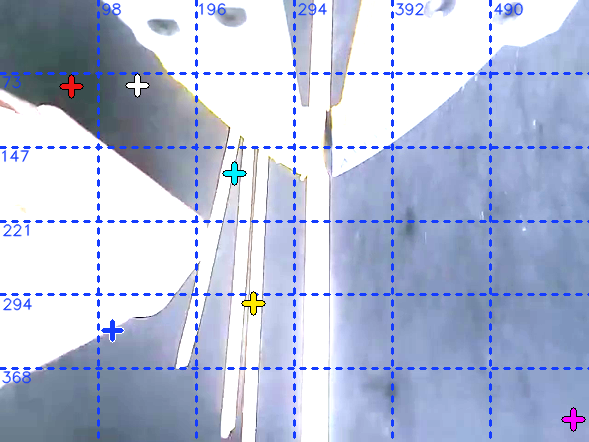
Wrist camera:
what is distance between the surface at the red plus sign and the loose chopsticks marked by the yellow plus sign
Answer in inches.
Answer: About 7.1 inches
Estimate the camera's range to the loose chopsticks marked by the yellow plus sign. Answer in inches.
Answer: About 10.6 inches
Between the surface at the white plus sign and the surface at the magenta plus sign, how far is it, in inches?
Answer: About 13.6 inches
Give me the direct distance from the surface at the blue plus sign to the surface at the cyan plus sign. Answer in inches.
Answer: About 5.1 inches
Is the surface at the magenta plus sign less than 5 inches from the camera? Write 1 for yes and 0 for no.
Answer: 0
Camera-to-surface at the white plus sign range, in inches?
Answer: About 10.4 inches
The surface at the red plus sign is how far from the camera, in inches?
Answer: About 10.5 inches
